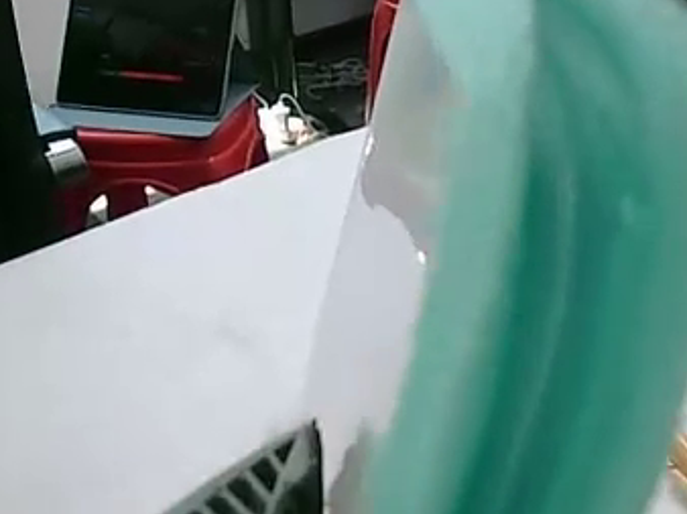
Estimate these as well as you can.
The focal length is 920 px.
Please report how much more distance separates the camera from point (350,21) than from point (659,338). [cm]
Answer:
Looks like 265.2 centimeters.
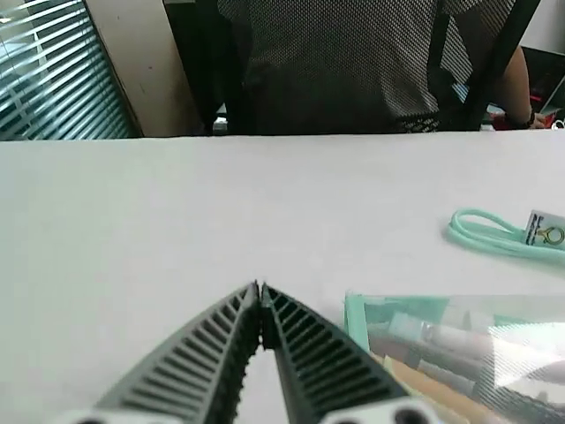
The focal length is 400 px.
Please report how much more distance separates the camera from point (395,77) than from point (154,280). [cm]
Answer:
Looks like 32.2 centimeters.
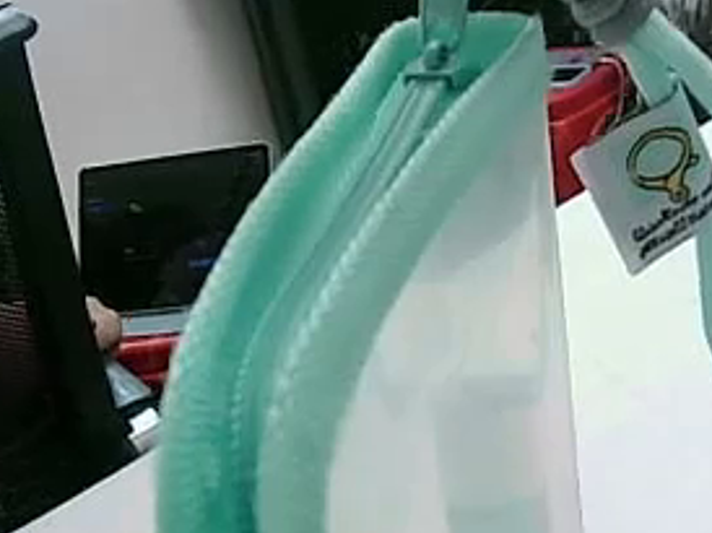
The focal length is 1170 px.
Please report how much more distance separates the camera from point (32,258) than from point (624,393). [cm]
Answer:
Looks like 25.5 centimeters.
